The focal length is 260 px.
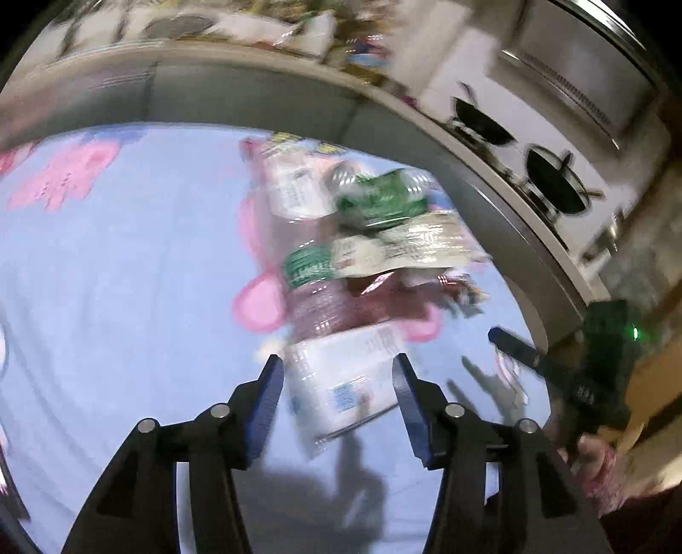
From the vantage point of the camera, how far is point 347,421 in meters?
0.142

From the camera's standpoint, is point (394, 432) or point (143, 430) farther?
point (394, 432)

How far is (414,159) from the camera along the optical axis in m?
0.787

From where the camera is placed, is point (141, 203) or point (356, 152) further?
point (356, 152)

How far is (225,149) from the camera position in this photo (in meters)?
0.288

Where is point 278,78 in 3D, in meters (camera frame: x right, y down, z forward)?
(-0.172, -0.631, 0.564)

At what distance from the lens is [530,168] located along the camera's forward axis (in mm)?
658

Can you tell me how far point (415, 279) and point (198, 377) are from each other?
18.1 centimetres

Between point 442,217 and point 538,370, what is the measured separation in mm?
152

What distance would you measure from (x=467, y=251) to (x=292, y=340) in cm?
16.3

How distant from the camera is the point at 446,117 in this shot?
106.3 centimetres

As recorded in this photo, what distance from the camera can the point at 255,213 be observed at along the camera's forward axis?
24.0cm

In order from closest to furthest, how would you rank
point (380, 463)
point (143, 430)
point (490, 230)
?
point (143, 430), point (380, 463), point (490, 230)

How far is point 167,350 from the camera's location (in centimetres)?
14.0

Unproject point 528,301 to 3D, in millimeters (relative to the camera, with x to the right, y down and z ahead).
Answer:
(497, 25, 544)

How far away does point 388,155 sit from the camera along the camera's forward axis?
33.36 inches

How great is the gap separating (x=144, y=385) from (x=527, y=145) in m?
1.451

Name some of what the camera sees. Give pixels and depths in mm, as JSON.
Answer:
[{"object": "blue cartoon cloth", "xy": [128, 264], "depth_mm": 153}, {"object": "white printed packet", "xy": [345, 375], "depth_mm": 155}]
